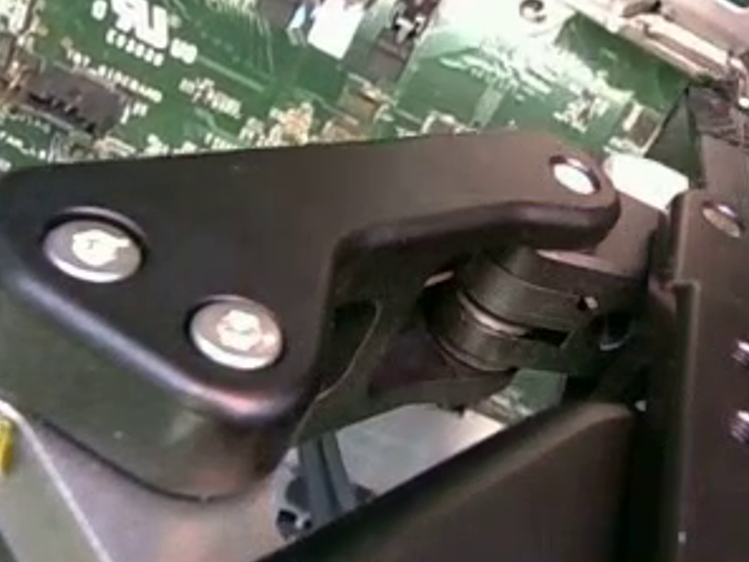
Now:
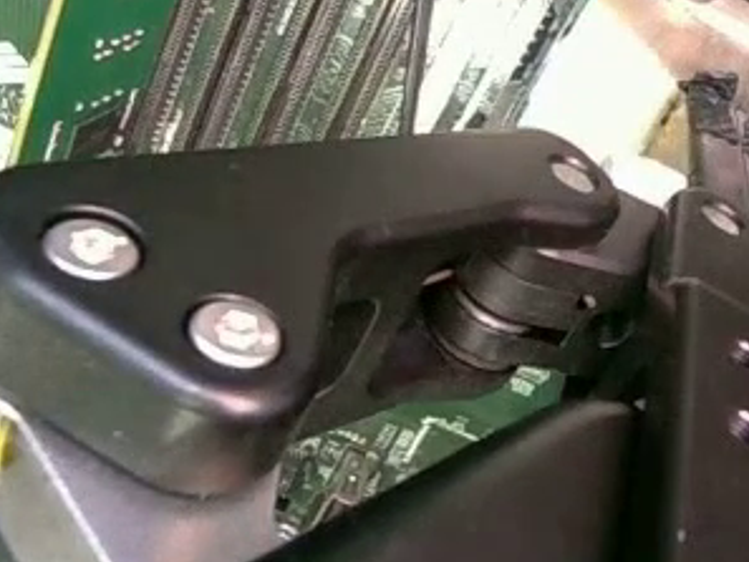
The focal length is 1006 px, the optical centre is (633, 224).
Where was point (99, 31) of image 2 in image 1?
out of view
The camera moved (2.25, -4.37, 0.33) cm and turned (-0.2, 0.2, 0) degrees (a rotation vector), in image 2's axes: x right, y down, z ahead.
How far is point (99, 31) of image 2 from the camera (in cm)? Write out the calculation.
Same point in image 1: out of view, so can't triangulate
Estimated depth ≈ 14.0 cm
